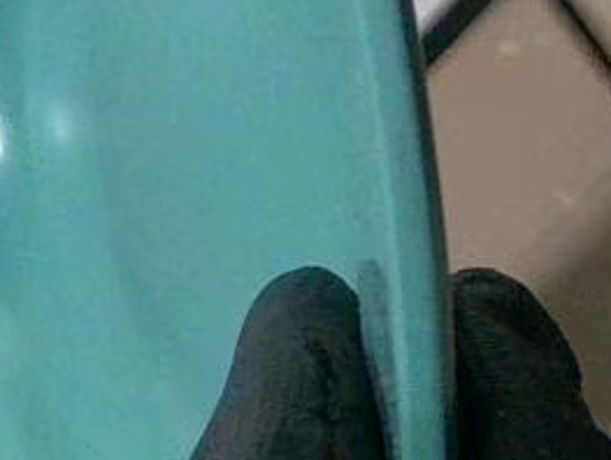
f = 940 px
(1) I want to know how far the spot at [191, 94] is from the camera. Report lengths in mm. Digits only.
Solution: 136
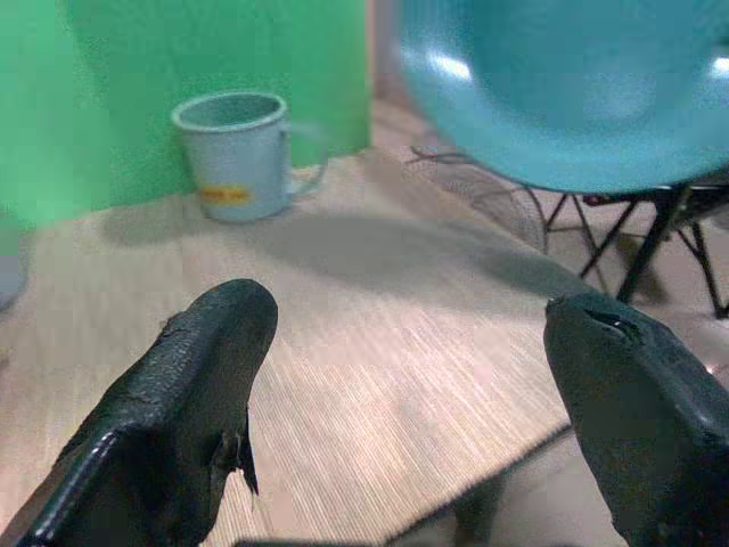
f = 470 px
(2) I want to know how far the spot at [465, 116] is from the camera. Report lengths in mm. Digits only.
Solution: 278
